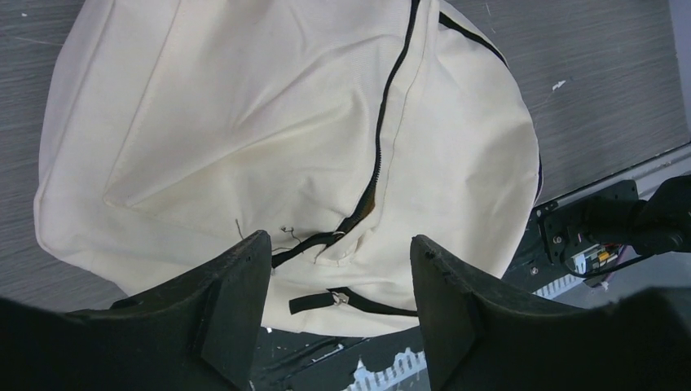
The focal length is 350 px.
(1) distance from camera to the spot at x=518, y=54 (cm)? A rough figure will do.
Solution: 46 centimetres
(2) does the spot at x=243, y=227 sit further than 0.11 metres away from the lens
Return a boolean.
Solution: true
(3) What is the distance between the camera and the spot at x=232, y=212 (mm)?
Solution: 234 millimetres
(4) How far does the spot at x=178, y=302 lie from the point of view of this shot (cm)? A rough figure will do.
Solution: 7 centimetres
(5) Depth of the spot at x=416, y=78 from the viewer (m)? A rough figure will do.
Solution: 0.31 metres
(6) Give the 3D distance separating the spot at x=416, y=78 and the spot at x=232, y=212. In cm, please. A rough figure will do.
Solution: 19 centimetres
